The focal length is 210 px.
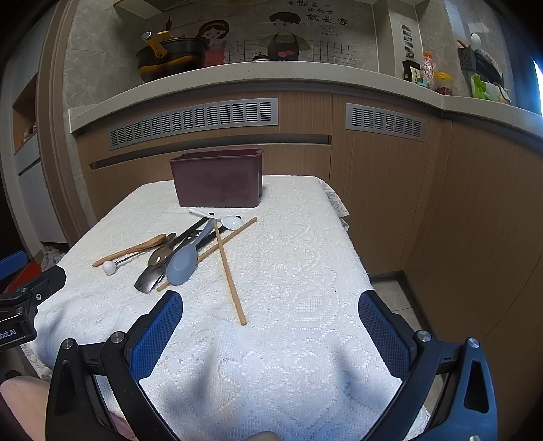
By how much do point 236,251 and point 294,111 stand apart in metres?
0.425

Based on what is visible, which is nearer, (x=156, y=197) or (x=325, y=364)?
(x=325, y=364)

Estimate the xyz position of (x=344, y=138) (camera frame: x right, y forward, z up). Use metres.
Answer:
(0.214, 0.530, 0.263)

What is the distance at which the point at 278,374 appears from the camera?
14.4 centimetres

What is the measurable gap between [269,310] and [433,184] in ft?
2.394

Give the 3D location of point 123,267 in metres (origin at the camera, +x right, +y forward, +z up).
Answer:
(-0.221, 0.254, -0.056)

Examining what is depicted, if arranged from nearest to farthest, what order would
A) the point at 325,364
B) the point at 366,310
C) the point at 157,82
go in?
the point at 366,310 < the point at 325,364 < the point at 157,82

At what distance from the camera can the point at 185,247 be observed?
10.43 inches

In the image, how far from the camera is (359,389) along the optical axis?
123 millimetres

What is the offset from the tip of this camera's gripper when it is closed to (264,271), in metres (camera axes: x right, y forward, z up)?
(-0.008, 0.125, -0.015)

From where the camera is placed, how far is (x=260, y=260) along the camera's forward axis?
0.895ft

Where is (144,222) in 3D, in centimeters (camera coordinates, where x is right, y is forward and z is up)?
(-25.5, 37.1, 1.6)

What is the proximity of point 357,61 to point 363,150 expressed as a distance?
29.52 inches

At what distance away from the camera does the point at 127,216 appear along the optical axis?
0.396 meters

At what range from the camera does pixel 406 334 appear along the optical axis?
0.064m

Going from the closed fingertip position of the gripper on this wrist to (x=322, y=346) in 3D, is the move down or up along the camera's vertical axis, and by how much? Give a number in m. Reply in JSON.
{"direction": "down", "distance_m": 0.069}

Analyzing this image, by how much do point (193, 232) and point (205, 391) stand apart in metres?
0.255

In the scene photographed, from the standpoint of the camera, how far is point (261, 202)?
1.408 feet

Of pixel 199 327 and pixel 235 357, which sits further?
pixel 199 327

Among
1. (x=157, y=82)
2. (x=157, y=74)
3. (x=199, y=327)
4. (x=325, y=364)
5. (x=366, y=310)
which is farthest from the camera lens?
(x=157, y=74)

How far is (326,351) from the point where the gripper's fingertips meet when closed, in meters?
0.093

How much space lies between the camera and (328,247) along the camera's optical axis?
0.957 ft

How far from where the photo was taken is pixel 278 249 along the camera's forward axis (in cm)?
29.2

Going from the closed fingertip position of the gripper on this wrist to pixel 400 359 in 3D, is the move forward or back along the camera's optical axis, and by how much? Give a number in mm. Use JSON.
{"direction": "back", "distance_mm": 71}

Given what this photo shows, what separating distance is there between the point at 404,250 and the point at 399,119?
1.682 ft

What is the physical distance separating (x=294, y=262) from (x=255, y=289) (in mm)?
67

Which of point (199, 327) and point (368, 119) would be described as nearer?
point (199, 327)
